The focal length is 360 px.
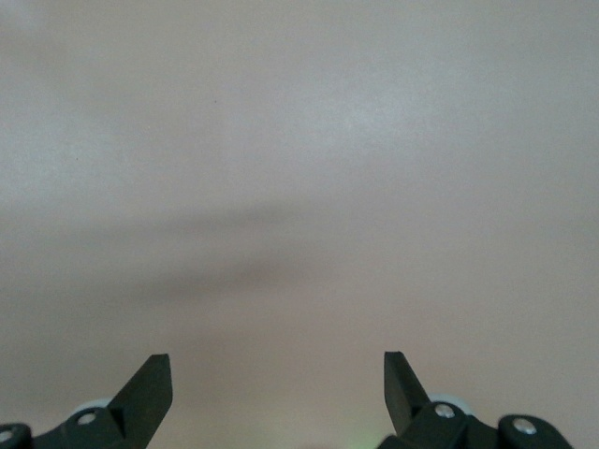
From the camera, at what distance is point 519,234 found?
0.610 m

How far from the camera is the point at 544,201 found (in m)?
0.599

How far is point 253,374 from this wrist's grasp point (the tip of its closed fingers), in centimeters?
55.3

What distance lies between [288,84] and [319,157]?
123 mm

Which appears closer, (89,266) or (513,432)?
(513,432)

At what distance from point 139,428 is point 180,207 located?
519 mm

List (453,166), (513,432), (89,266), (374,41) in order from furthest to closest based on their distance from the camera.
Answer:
(89,266)
(453,166)
(374,41)
(513,432)

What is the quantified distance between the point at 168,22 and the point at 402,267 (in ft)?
1.785

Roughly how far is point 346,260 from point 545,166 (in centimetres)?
35.9

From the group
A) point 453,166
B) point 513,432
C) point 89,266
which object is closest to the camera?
point 513,432

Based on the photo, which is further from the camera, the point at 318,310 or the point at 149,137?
the point at 318,310

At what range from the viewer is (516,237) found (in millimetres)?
611

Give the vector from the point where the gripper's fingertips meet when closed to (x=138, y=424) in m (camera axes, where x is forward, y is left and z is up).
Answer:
(-0.044, 0.044, -0.006)

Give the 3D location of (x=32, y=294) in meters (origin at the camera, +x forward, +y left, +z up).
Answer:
(0.638, 0.480, -0.122)

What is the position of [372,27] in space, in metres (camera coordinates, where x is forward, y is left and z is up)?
(0.550, -0.107, 0.303)

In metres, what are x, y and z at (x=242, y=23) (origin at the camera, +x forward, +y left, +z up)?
(0.550, 0.090, 0.309)

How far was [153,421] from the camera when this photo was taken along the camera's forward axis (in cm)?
13.2

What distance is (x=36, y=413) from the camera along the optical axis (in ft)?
2.236

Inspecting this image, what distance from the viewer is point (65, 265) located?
62.8 cm

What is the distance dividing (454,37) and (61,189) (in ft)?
2.228

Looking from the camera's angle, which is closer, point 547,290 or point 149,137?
point 149,137

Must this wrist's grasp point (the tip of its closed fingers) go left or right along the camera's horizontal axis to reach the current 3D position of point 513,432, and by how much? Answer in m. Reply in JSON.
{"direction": "right", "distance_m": 0.066}

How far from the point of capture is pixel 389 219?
1.993 feet

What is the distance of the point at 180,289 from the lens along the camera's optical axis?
63.6 centimetres

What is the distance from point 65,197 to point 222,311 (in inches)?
12.89

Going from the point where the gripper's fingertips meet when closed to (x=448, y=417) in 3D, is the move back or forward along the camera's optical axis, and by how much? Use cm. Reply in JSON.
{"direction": "back", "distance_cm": 6.4}

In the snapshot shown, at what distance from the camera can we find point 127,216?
0.611 m
